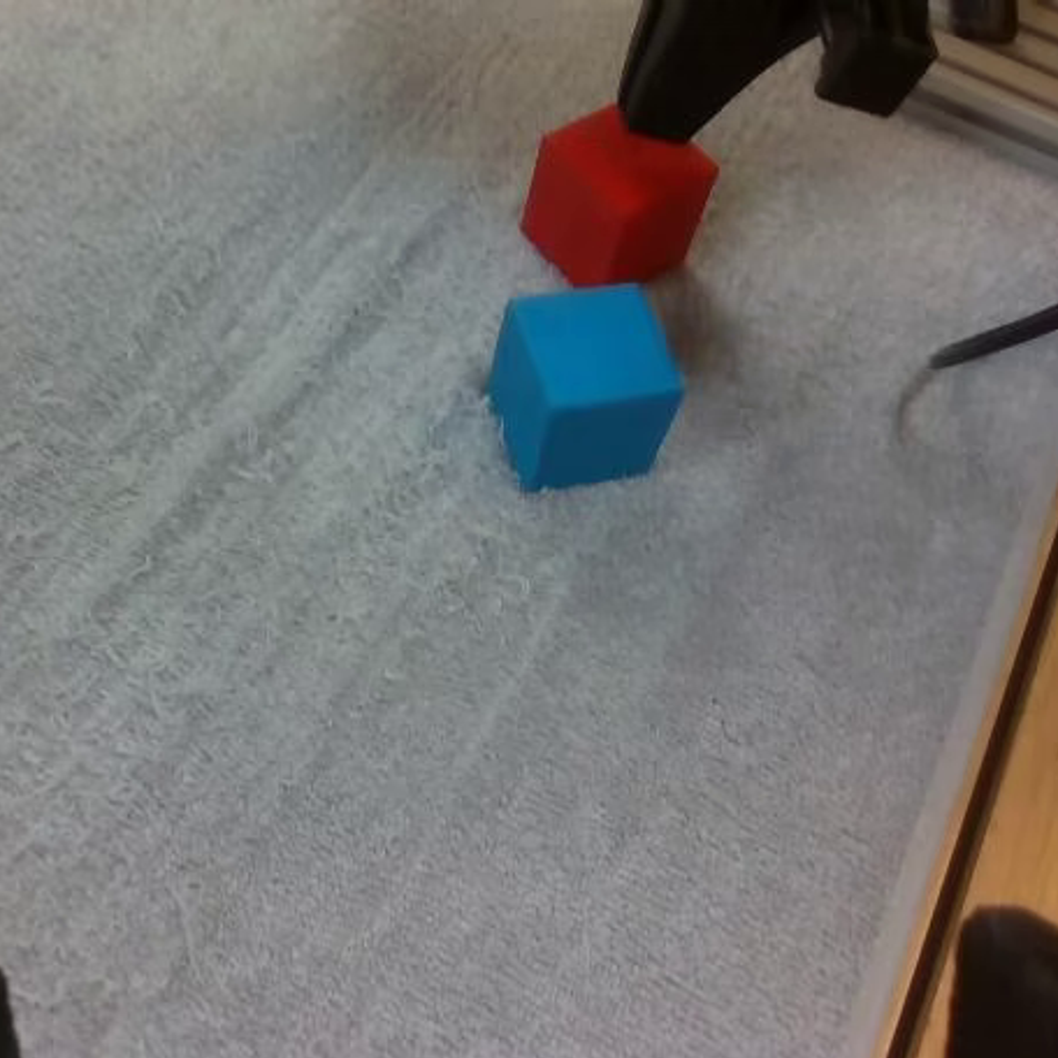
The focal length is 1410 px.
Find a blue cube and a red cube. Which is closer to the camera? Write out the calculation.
Blue cube: pixel (583, 383), depth ≈ 37.5 cm
Red cube: pixel (618, 196), depth ≈ 41.2 cm
Compare the depths: 37.5 < 41.2
Closer to the camera: blue cube
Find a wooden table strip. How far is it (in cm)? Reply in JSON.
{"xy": [1042, 764], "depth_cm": 36.7}
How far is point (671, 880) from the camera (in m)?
0.341
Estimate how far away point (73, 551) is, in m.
0.378
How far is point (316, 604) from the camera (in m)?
0.374
